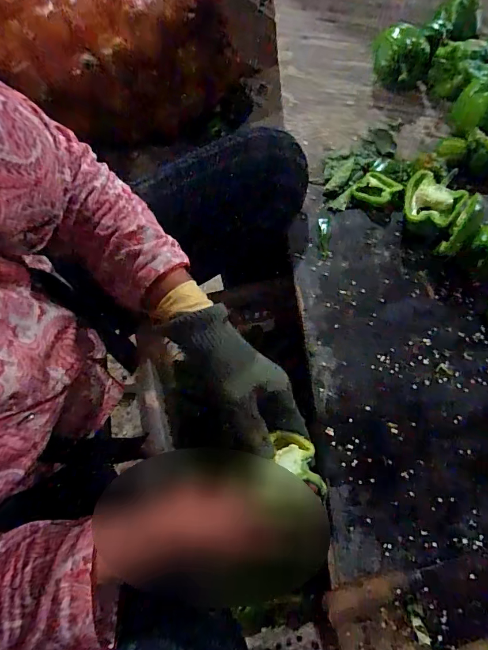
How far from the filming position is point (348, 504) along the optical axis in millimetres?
398

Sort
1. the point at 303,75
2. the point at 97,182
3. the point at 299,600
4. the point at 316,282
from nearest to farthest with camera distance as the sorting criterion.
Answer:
1. the point at 97,182
2. the point at 316,282
3. the point at 299,600
4. the point at 303,75

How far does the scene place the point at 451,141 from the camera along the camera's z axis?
554mm

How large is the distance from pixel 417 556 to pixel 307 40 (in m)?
0.77

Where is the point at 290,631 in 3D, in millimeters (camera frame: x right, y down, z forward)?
(72, 465, 556)

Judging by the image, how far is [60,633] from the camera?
29.6 centimetres

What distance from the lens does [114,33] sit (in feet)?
2.71

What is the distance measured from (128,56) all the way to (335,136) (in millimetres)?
517

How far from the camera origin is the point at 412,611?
36.9 cm

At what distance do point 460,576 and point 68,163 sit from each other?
1.732 ft

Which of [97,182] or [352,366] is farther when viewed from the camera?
[352,366]

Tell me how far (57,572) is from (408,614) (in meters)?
0.34

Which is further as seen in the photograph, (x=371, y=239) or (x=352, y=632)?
(x=371, y=239)

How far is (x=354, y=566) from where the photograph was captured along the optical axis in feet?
1.24

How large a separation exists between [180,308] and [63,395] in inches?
4.62

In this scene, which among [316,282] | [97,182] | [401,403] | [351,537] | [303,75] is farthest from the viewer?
[303,75]

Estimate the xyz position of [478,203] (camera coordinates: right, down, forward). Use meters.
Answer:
(0.291, -0.148, 0.464)

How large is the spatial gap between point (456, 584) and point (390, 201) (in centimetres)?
45.9

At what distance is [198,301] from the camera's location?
348mm

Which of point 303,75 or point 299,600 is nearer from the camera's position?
point 299,600

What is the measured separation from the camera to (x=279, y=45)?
0.67m

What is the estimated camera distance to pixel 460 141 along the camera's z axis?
54.4cm

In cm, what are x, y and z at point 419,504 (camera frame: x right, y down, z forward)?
(19.2, 19.6, 39.6)
